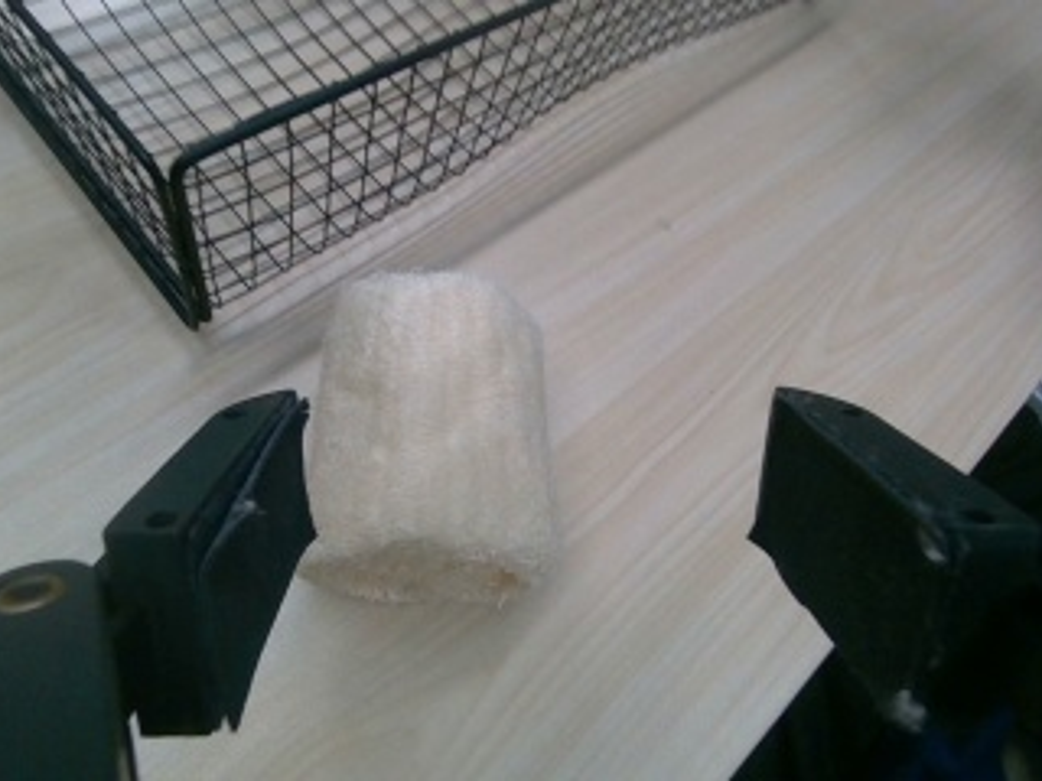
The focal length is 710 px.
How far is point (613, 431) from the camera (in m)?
0.247
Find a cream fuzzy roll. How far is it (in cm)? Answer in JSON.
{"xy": [428, 460], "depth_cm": 16.0}
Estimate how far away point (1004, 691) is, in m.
0.069
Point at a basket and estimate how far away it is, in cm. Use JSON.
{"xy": [249, 122], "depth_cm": 16.0}
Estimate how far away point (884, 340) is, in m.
0.291
